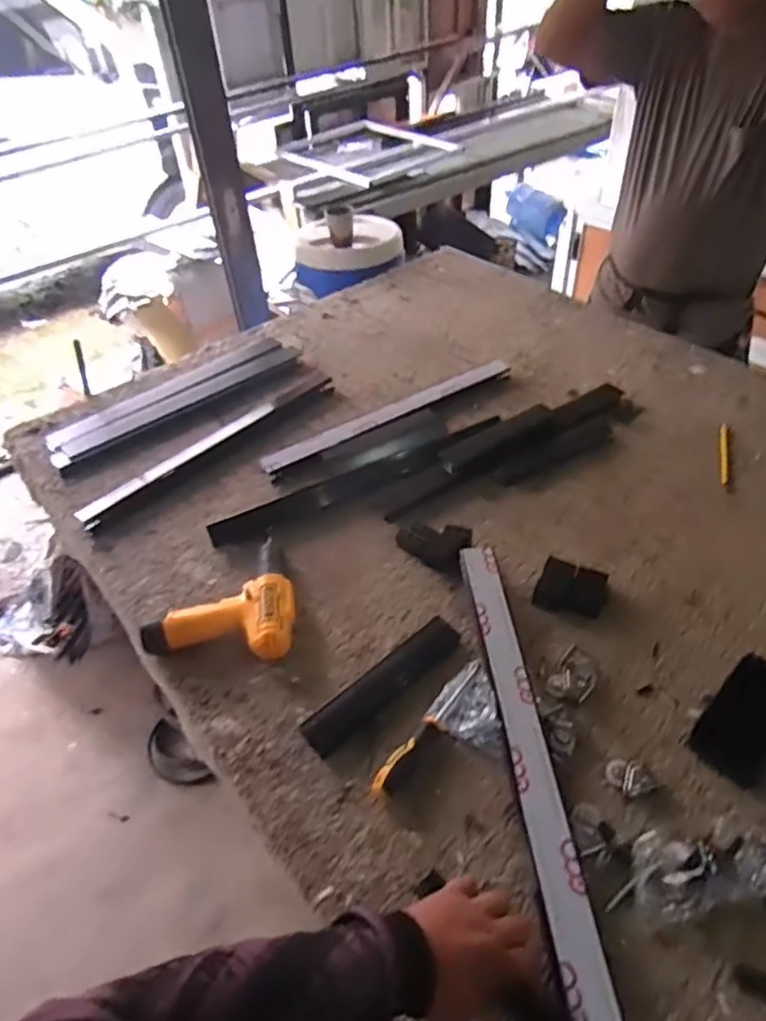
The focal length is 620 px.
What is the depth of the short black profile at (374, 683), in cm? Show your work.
Opposite edges: (308, 745), (452, 626)
Real size ≈ 23.8 cm
Apparent size = √((452 - 308)² + (745 - 626)²) = 187 px
Distance = focal length × real size / apparent size = 620 × 23.8 / 187 = 78.9 cm
